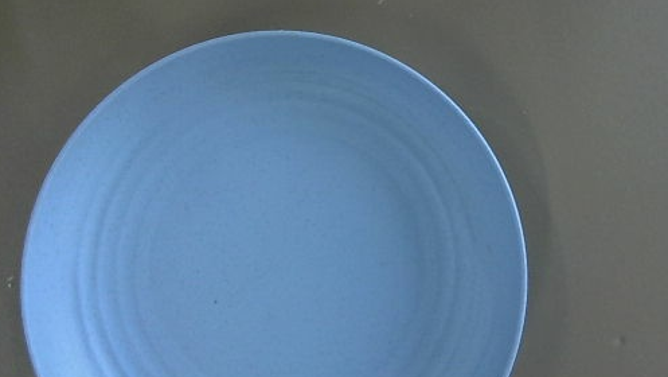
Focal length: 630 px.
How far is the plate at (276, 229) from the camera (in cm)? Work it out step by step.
Physical size ~ 22.1 cm
Opposite edges: (30, 224), (519, 224)
Size in the image = 519 - 30 = 489 px
Distance = focal length * physical size / size in the image = 630 * 22.1 / 489 = 28.5 cm
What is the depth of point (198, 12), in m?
0.32
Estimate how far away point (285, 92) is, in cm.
30.9
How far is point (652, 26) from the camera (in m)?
0.33
